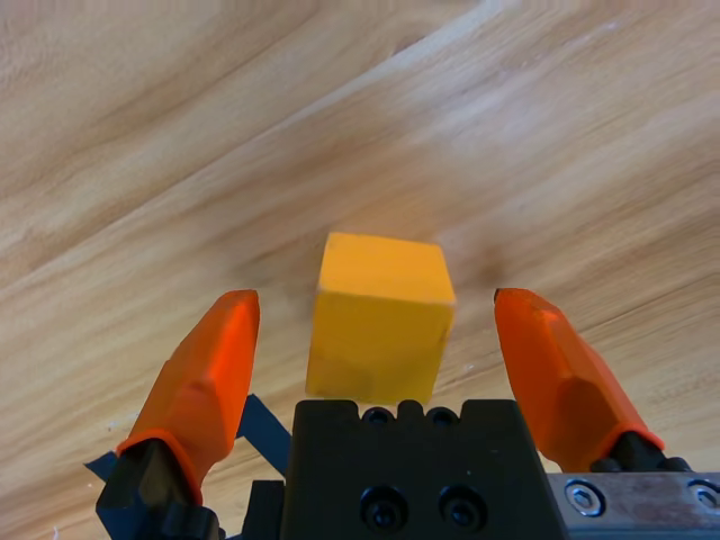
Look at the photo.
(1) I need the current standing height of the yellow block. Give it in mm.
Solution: 45mm
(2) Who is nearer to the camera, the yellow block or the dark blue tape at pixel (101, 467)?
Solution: the yellow block
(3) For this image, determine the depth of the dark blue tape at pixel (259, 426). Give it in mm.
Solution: 199mm
